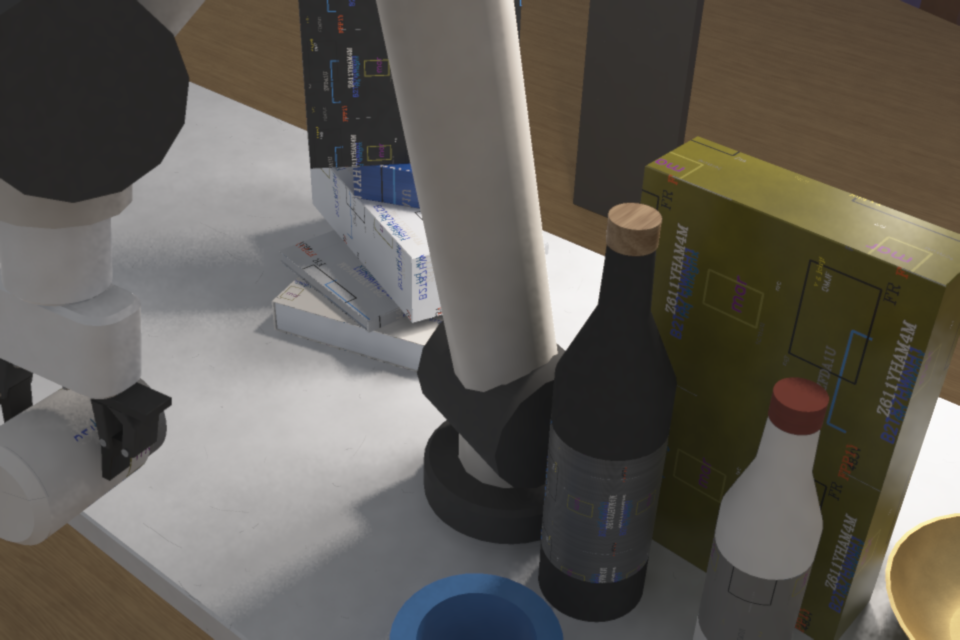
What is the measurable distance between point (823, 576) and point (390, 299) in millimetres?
452

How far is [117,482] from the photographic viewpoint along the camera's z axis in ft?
2.11

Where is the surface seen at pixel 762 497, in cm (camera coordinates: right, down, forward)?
(16.2, 10.2, 64.3)

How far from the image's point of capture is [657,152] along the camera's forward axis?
8.602ft

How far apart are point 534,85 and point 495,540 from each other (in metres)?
2.79

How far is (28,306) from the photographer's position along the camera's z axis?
0.57 m

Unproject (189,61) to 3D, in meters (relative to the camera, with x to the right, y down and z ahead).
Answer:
(-0.918, -0.817, 3.550)

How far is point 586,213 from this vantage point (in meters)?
2.83

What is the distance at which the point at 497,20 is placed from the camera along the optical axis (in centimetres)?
60.7

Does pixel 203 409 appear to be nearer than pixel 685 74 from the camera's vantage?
Yes

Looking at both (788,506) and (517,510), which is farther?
(517,510)

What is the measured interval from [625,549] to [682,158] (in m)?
0.26

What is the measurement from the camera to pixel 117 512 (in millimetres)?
850

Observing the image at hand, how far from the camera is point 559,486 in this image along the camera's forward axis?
72.5 centimetres

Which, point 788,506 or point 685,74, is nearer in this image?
point 788,506

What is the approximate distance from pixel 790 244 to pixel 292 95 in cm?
288.3

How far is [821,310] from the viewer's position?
65.1 centimetres
